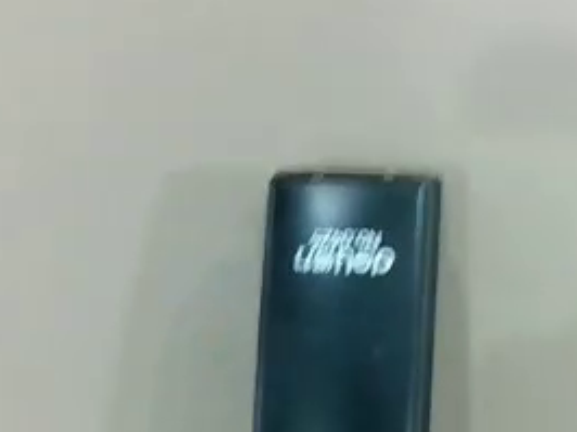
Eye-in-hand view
**Question:** Is pixel (x=37, y=222) further away from the camera than pixel (x=324, y=274)? (yes/no)
**Answer:** yes

**Question:** Can you measure pixel (x=393, y=257) to pixel (x=105, y=100) in centimeters?
**Answer:** approximately 8 centimetres

**Question:** Along the viewing direction, how far away is pixel (x=46, y=53) in centimeters?
**Answer:** approximately 18 centimetres

**Question:** Where along the depth axis is pixel (x=24, y=415), counting from the camera in centimeters?
**Answer:** approximately 18 centimetres

**Question:** what is distance of pixel (x=105, y=100) to the camera
Report lengths in centimeters.
**Answer:** approximately 17 centimetres

**Question:** What depth would a depth sensor at the camera report for pixel (x=393, y=257) in centimeters?
**Answer:** approximately 13 centimetres

**Question:** Give the depth of pixel (x=510, y=339) relative to the camera. Report lengths in centimeters.
**Answer:** approximately 16 centimetres

